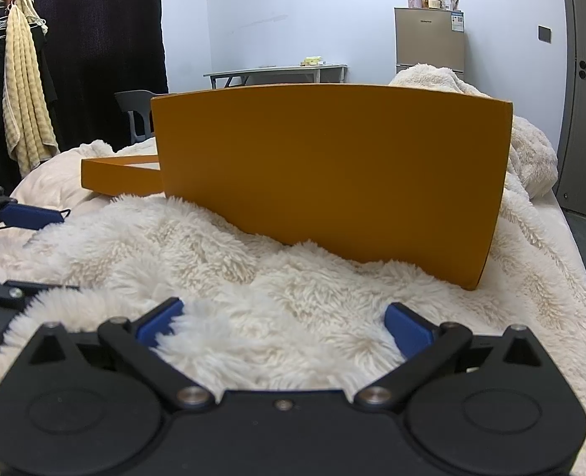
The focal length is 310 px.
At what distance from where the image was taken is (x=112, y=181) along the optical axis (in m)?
0.333

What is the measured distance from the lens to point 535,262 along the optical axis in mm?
175

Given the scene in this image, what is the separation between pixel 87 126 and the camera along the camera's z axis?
1350 millimetres

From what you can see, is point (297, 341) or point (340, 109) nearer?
point (297, 341)

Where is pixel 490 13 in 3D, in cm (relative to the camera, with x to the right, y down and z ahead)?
(104.3, -115.9, 104.2)

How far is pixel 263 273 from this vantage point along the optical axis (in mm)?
157

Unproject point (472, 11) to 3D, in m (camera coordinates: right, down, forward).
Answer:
(0.954, -1.180, 1.093)

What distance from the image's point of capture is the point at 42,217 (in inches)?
6.37

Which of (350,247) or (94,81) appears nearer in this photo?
(350,247)

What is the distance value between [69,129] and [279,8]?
1.505m

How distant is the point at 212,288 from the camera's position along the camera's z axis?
141mm

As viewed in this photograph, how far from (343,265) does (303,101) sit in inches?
3.58

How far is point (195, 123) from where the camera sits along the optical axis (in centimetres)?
20.3

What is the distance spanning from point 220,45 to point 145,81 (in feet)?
2.358

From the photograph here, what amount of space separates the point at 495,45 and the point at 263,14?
149.2 cm

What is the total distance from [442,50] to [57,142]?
5.784ft

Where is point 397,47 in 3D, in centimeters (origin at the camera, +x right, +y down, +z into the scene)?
(48.4, -86.7, 116.5)

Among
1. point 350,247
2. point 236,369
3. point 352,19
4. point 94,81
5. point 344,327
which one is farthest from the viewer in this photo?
point 352,19

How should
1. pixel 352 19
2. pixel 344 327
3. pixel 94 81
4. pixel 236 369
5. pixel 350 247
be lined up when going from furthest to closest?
pixel 352 19 → pixel 94 81 → pixel 350 247 → pixel 344 327 → pixel 236 369

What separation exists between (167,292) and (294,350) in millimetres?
66

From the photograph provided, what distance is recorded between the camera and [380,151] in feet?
0.472

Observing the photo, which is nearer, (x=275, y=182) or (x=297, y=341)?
(x=297, y=341)

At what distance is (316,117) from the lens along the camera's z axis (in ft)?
0.504
